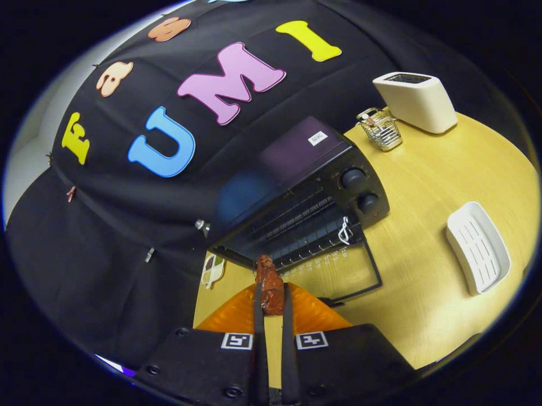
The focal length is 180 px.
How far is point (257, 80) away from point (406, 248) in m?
0.731

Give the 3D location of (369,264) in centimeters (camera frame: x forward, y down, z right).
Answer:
(27.1, 12.1, 17.1)

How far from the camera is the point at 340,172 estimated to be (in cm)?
23.0

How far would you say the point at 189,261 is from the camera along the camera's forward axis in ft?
3.042

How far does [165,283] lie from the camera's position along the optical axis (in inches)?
30.66

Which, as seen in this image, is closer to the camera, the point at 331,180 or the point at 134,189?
the point at 331,180

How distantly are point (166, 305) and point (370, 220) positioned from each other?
101.0 cm

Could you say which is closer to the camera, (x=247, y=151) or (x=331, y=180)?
(x=331, y=180)

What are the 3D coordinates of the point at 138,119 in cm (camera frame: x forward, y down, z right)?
(56.0, -42.5, -57.1)

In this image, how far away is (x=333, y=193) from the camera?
25.6cm

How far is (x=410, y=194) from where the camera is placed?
29.1cm

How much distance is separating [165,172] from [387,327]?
0.939 m

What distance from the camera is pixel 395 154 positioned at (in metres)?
0.380

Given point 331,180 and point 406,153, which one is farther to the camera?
point 406,153

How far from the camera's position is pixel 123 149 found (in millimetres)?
624

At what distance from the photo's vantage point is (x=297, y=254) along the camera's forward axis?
36.3cm

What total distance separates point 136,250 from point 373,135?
1.219m
